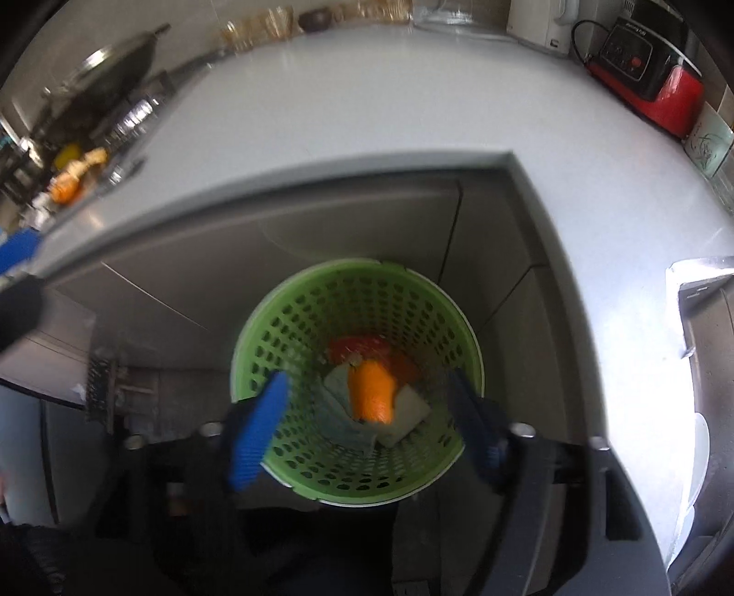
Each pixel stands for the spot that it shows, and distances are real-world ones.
Distance from the spot at pixel (145, 175) to the spot at pixel (291, 251)?
20.6 centimetres

Distance from the spot at pixel (273, 400) to the spot at pixel (268, 488)?
96.0 centimetres

Distance from the spot at pixel (327, 110) to the spot at pixel (265, 176)?
9.3 centimetres

Does the camera see the spot at pixel (265, 176) from a shorter distance than the spot at pixel (268, 488)? Reply YES or NO.
YES

